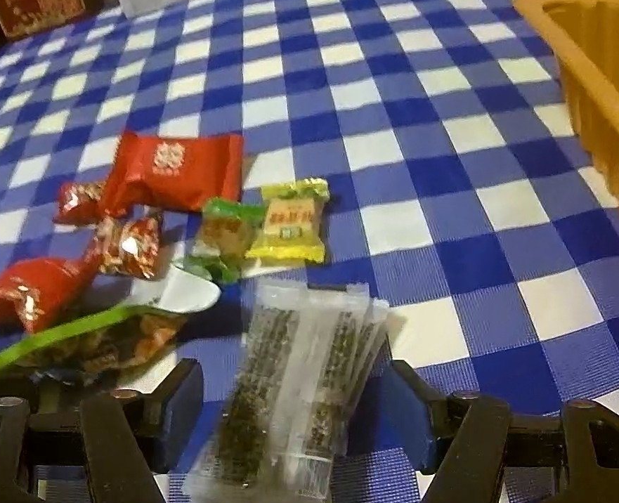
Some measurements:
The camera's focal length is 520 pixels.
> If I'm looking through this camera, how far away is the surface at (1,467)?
about 6.2 centimeters
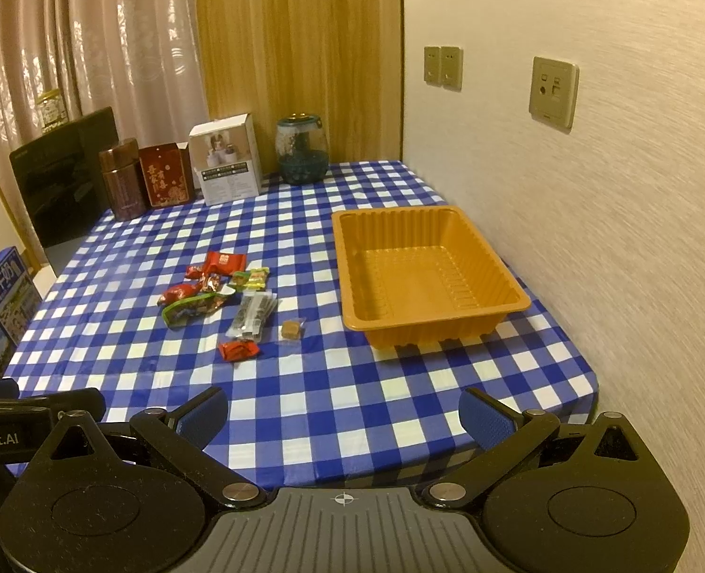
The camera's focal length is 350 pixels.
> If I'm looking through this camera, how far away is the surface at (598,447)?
about 6.3 centimeters
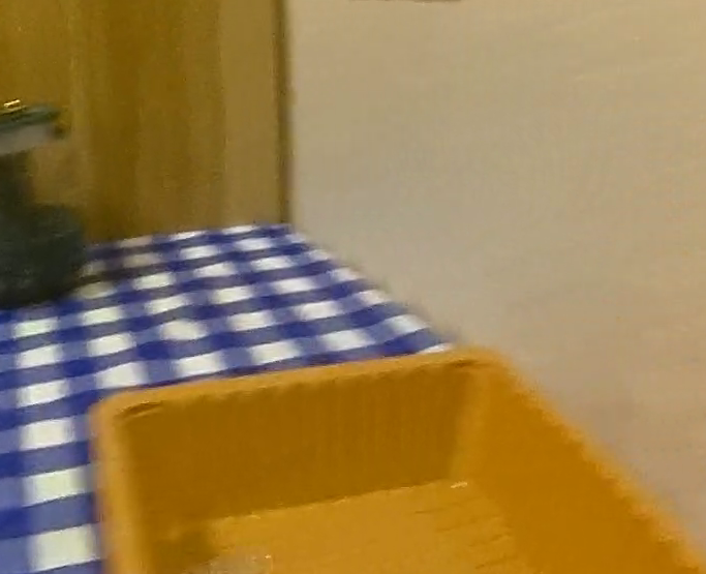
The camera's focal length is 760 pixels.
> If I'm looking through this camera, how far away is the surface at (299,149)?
about 77.1 centimeters
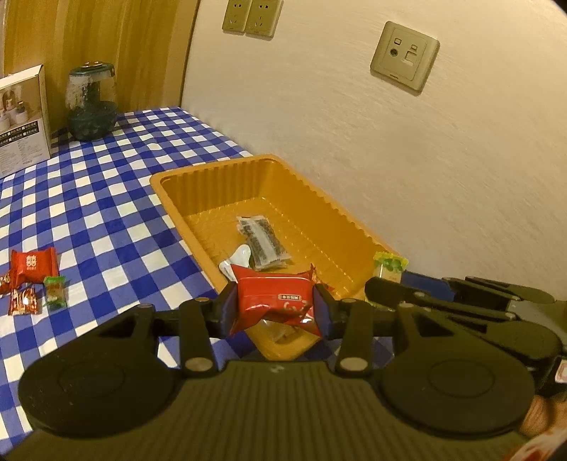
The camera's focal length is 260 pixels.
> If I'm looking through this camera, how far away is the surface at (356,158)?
about 39.5 centimeters
